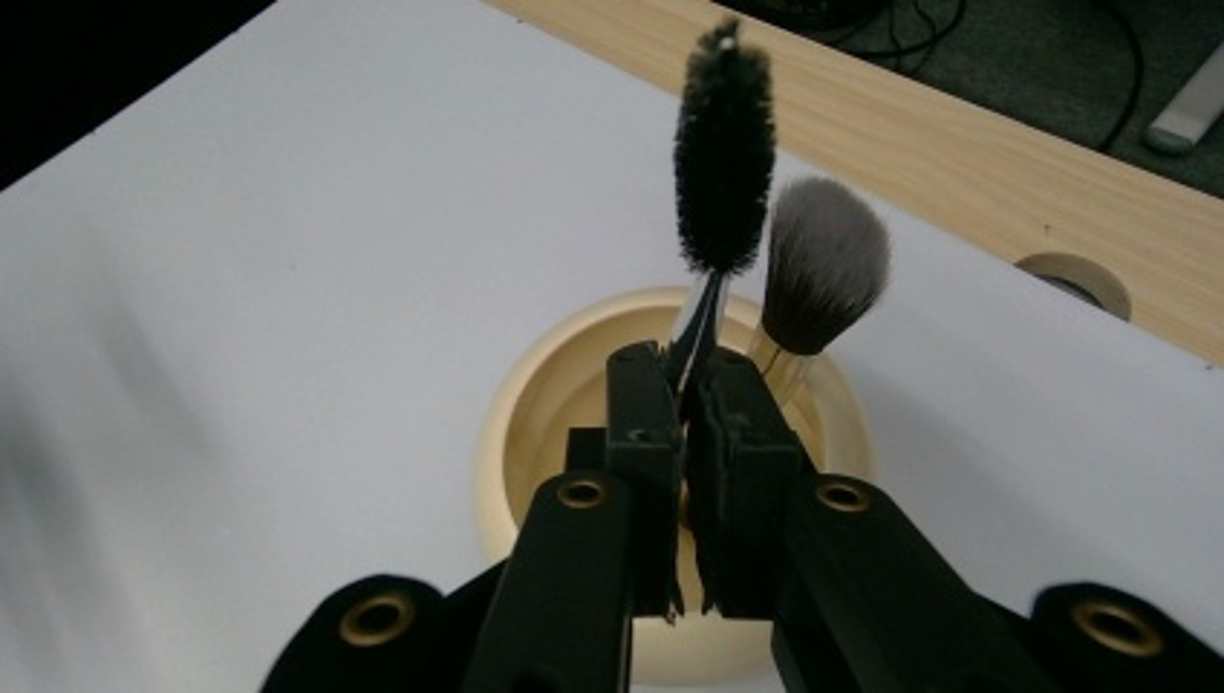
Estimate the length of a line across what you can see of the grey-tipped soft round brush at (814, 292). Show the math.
Physical size ≈ 1.9 cm
Endpoints: (766, 283), (871, 303)
Apparent size = √((871 - 766)² + (303 - 283)²) = 107 px
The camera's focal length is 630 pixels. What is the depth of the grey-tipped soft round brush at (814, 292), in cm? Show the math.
Depth = focal length · physical size / apparent size = 630 · 1.9 / 107 = 11.2 cm
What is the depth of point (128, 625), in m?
0.269
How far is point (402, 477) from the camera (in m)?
0.273
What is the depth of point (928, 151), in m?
0.322
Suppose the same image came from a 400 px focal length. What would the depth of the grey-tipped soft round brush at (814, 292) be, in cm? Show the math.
Depth = focal length · physical size / apparent size = 400 · 1.9 / 107 = 7.1 cm
